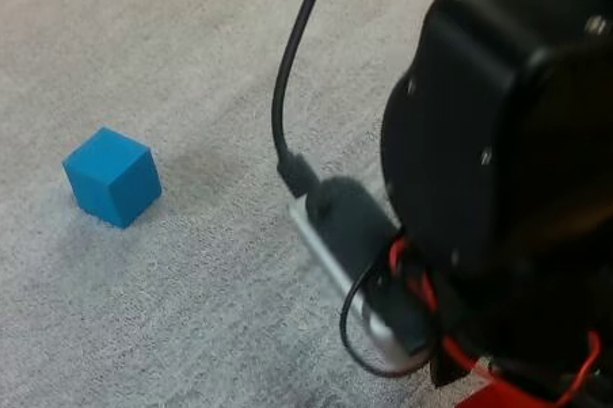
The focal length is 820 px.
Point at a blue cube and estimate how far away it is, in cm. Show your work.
Location: (113, 176)
Endpoints: (83, 145), (144, 208)
Span in pixels = √((144 - 83)² + (208 - 145)²) = 88 px
Real span ≈ 5.4 cm
Distance = focal length × real span / span in pixels = 820 × 5.4 / 88 = 50.3 cm
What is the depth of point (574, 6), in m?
0.20
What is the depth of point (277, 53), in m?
0.64
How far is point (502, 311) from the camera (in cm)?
27.3
